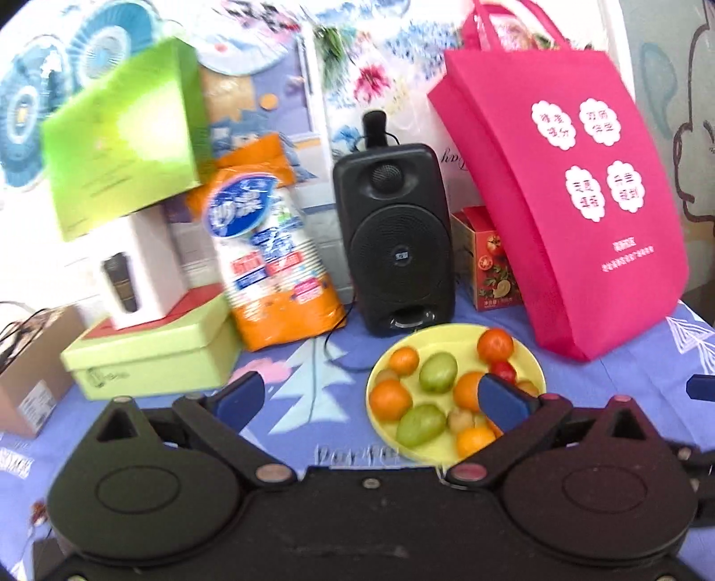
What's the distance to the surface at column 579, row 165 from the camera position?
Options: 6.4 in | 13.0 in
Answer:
13.0 in
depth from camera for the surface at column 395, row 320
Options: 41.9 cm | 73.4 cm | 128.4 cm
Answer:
41.9 cm
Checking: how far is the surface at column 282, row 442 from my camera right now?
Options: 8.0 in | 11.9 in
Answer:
11.9 in
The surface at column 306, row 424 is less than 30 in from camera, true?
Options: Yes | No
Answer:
Yes
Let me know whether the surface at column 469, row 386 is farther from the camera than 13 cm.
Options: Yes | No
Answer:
Yes
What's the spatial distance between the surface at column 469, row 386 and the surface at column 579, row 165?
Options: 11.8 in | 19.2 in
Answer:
11.8 in
